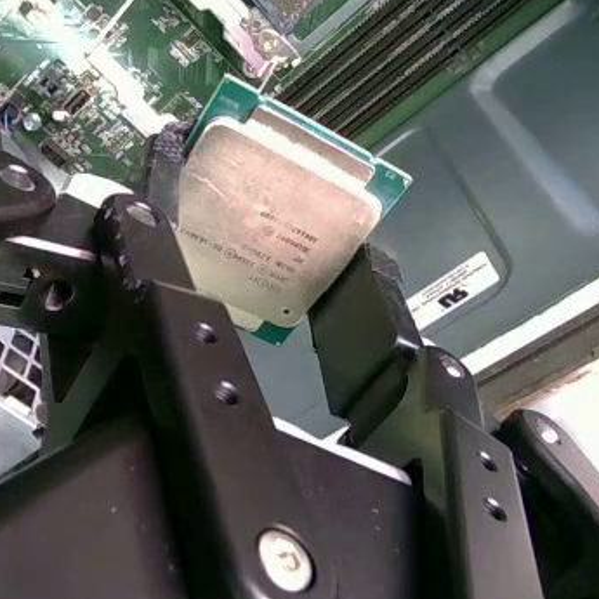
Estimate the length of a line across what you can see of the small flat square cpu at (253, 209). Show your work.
Real span ~ 4.3 cm
Endpoints: (181, 169), (348, 263)
Span in pixels = sqrt((348 - 181)**2 + (263 - 169)**2) = 192 px
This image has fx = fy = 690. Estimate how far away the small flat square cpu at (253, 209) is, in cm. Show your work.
Depth = focal length * real span / span in pixels = 690 * 4.3 / 192 = 15.5 cm
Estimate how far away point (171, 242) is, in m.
0.115
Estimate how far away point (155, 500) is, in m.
0.072
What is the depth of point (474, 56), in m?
0.282
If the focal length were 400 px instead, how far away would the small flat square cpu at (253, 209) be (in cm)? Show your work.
Depth = focal length * real span / span in pixels = 400 * 4.3 / 192 = 9.0 cm
